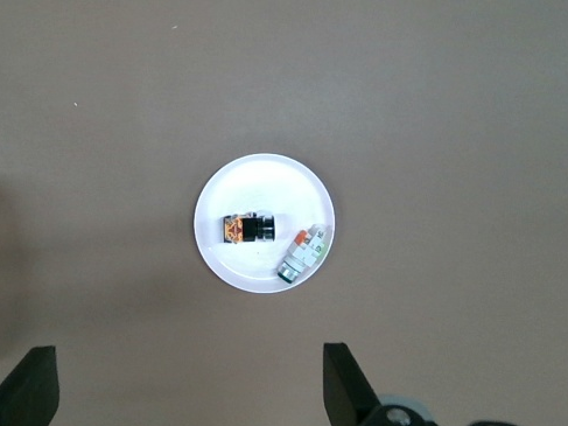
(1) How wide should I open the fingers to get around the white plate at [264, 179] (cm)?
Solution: I'd put it at 18.6cm.
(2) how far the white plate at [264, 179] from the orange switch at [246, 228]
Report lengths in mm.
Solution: ~72mm
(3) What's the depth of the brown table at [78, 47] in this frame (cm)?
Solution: Depth: 60.1cm.
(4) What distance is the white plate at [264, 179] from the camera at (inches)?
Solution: Its depth is about 23.8in.
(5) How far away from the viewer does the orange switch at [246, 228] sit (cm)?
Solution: I'd say 58.2cm.
